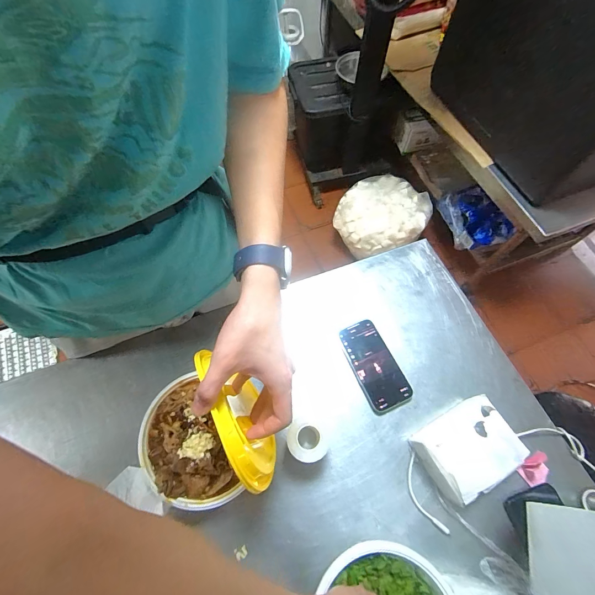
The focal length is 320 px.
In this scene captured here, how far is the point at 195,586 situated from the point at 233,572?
3.8 centimetres

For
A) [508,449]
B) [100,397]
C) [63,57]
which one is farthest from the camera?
[100,397]

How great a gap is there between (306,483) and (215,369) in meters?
0.286

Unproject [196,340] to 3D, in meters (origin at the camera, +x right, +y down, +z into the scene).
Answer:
(-0.174, 0.075, 0.548)

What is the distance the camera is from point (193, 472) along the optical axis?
1.335 feet

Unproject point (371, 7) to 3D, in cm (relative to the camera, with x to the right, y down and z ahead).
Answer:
(23.8, -93.8, 102.7)

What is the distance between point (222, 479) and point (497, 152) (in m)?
1.255

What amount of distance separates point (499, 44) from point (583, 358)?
135.8 centimetres

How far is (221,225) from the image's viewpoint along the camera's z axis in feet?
1.412

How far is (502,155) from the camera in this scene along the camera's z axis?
1068 millimetres

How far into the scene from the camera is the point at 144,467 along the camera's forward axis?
0.416 m

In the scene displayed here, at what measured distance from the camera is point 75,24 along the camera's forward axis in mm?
171

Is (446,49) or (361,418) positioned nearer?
(361,418)

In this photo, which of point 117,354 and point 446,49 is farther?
point 446,49

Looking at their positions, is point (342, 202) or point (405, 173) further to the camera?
point (405, 173)

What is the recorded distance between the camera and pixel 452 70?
1.125 meters

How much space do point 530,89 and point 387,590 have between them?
124.2 cm

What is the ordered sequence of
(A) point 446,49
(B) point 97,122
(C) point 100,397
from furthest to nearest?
(A) point 446,49 → (C) point 100,397 → (B) point 97,122

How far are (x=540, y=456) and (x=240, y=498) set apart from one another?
1.403ft

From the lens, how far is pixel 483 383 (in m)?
0.513

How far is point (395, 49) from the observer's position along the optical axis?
5.230 feet

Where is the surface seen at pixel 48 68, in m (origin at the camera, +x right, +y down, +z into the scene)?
(-0.143, -0.131, 0.182)

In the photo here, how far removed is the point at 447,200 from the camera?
1.391m
